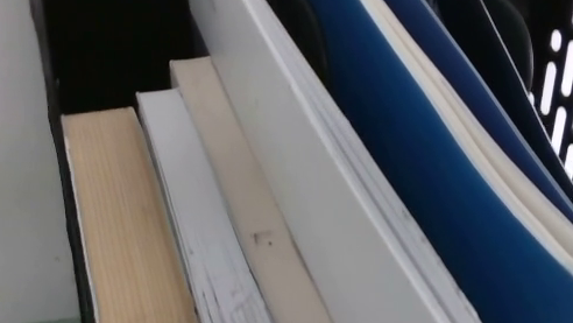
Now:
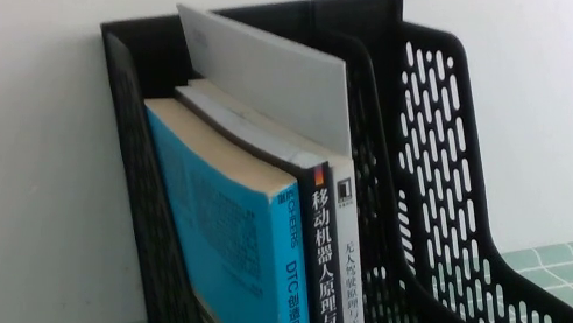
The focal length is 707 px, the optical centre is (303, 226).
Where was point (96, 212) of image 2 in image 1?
[7, 186]
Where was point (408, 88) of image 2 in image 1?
[556, 59]
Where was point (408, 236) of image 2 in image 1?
hidden
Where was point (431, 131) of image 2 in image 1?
[572, 142]
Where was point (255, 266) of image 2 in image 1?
out of view
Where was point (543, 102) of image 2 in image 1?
out of view
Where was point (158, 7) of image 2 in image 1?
out of view
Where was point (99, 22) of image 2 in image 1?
out of view
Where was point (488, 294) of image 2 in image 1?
out of view
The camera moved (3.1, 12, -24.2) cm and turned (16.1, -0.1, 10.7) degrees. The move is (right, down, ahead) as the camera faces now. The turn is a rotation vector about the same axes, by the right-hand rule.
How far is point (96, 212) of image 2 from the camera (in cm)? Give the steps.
Same point in image 1: (7, 186)
Lens distortion: small
Without the rotation = (7, 186) rotated by (-16.1, 0.1, -10.7) degrees = (15, 445)
Shift in y = 445 - 212 = 233 px
Pixels from centre = 445 - 226 = 219 px
Depth = (focal length * move down - pixels from centre * move ahead) / shift = (707 * 12 - 219 * (-24.2)) / 233 = (8484 - (-5299.8)) / 233 = 13783.8 / 233 = 59.2 cm
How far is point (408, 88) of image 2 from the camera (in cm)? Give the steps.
Same point in image 1: (556, 59)
Lens distortion: small
Without the rotation = (556, 59) rotated by (-16.1, 0.1, -10.7) degrees = (533, 217)
Shift in y = 217 - 88 = 129 px
Pixels from centre = 217 - 226 = -9 px
Depth = (focal length * move down - pixels from centre * move ahead) / shift = (707 * 12 - (-9) * (-24.2)) / 129 = (8484 - 217.8) / 129 = 8266.2 / 129 = 64.1 cm
